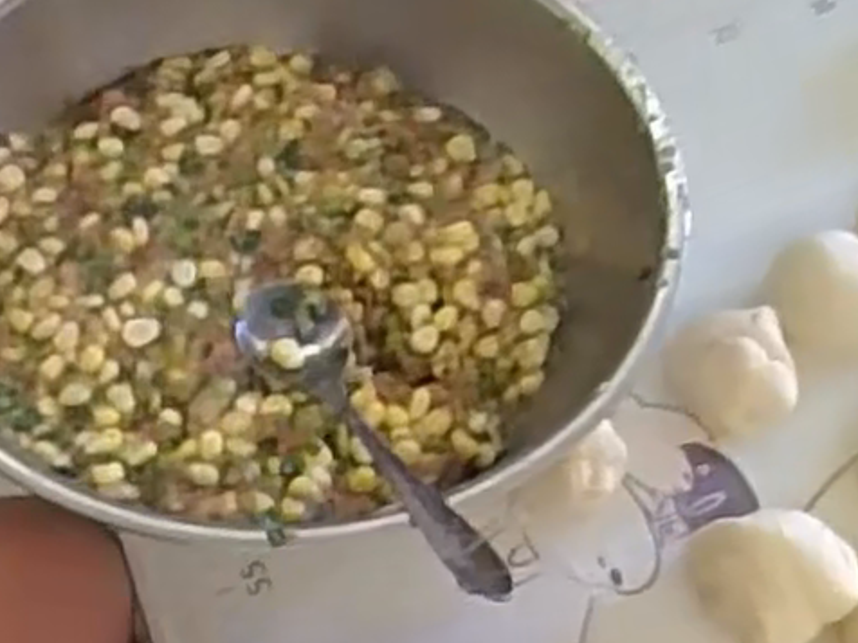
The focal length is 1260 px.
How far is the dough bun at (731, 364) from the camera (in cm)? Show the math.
Edges: (731, 308), (731, 441)
Real size ≈ 4.8 cm
Apparent size = 441 - 308 = 133 px
Depth = focal length · real size / apparent size = 1260 · 4.8 / 133 = 45.5 cm
